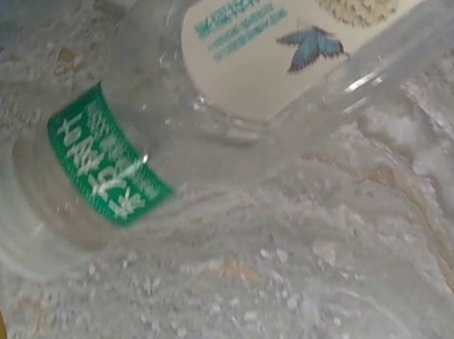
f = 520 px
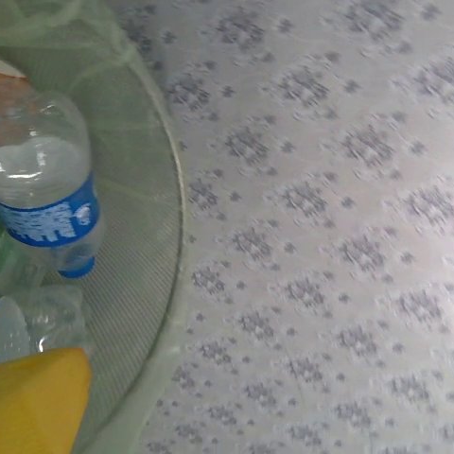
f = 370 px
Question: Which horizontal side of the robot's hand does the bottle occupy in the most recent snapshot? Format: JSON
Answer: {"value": "left"}

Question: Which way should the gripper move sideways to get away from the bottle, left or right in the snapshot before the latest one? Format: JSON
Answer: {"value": "left"}

